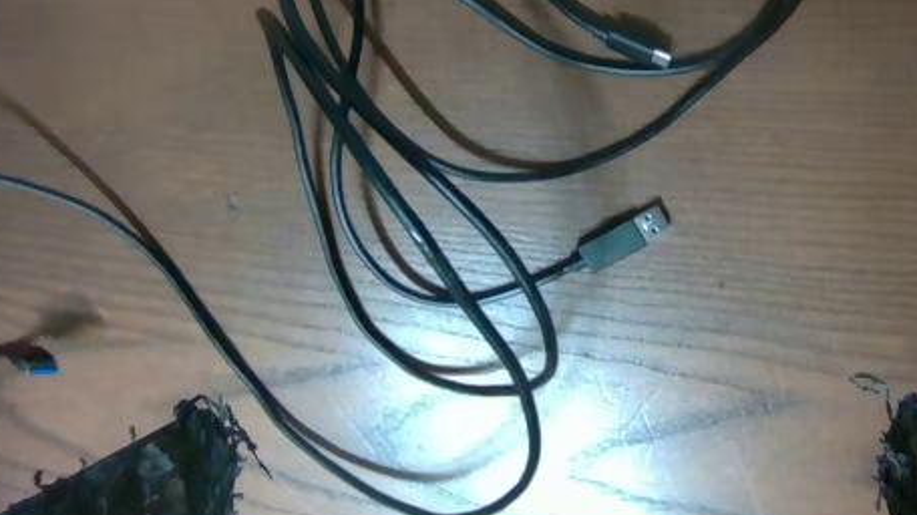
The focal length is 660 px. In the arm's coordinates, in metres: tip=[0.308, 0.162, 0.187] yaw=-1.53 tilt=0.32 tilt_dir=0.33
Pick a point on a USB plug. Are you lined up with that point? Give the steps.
USB plug: at (634, 232)
Spot straight below the gripper: (587, 257)
Gap right in the picture ≈ 0.021 m
Gap up in the picture ≈ 0.012 m
Picture right, in the arm's axes = (cos(yaw), sin(yaw)) = (cos(-1.53), sin(-1.53)) = (0.041, -0.999)
Picture up, in the arm's axes = (-sin(yaw), cos(yaw)) = (0.999, 0.041)
Move = gap right × picture right + gap up × picture up = 0.021 × (0.041, -0.999) + 0.012 × (0.999, 0.041) = (0.013, -0.020) m
Target = tip + move = (0.308, 0.162) + (0.013, -0.020) = (0.321, 0.142) m
Length of the move = √(0.013² + (-0.020)²) = 0.024 m
Lined up (within 0.02 m)? 0.024 ≥ 0.02, so no
